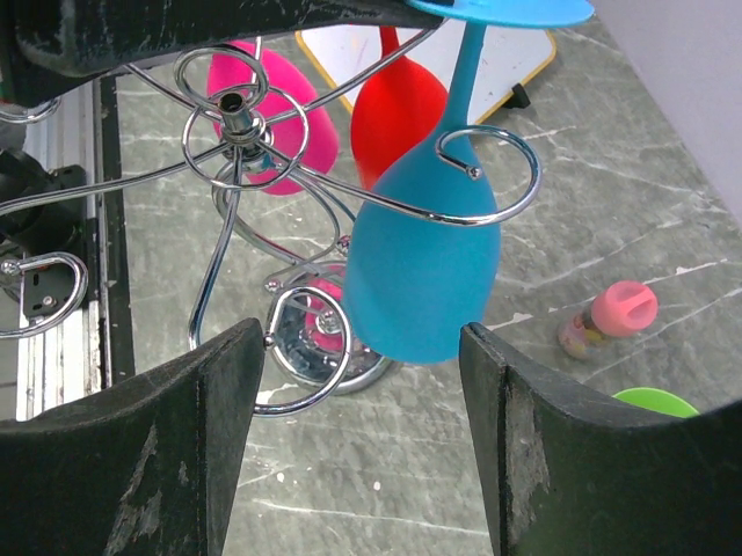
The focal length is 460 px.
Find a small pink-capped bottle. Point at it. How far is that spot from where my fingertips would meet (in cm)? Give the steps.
Where the fingertips would meet: at (370, 326), depth ~ 14.9 cm
Small pink-capped bottle: at (627, 307), depth ~ 35.9 cm
Forward = object depth - fingertip depth = 35.9 - 14.9 = 21.0 cm
Right of the fingertips ~ 20.0 cm
Down from the fingertips ~ 0.9 cm
Straight-line distance = sqrt(forward**2 + right**2 + down**2) = sqrt(21.0**2 + 20.0**2 + 0.9**2) = 29.0 cm
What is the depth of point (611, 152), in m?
0.570
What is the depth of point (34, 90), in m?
0.094
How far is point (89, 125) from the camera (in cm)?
62.0
